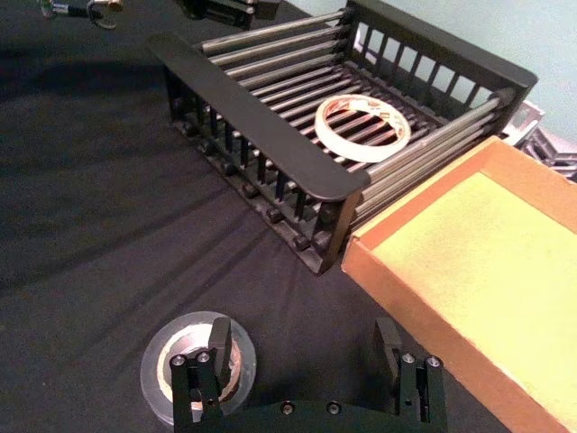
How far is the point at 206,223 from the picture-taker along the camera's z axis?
0.28 metres

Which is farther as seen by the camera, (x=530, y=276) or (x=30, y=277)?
(x=530, y=276)

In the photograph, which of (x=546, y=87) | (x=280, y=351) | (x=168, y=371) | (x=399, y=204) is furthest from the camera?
(x=546, y=87)

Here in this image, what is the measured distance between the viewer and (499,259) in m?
0.28

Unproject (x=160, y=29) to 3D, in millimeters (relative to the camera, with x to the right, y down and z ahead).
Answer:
(-184, -271, 495)

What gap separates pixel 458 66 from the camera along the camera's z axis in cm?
33.2

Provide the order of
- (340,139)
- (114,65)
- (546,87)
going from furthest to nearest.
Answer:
(114,65) > (546,87) > (340,139)

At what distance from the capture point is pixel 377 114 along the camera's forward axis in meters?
0.37

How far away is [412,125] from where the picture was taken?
0.37 meters

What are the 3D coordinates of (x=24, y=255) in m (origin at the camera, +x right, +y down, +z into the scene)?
(-0.185, 0.024, 0.244)

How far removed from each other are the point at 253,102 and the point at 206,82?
0.135 feet

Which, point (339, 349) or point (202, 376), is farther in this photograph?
point (339, 349)

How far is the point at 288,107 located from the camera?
376mm

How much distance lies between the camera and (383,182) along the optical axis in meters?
0.24

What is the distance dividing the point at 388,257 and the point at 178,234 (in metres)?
0.16

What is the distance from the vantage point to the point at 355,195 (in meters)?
0.20

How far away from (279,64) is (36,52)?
295mm

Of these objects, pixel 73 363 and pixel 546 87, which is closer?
pixel 73 363

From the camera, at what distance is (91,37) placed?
0.46 metres

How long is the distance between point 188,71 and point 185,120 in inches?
3.68

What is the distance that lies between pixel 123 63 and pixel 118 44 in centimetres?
5.4

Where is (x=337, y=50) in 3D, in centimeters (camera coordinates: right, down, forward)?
(5.6, -20.5, 42.4)

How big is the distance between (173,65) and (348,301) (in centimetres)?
21.2
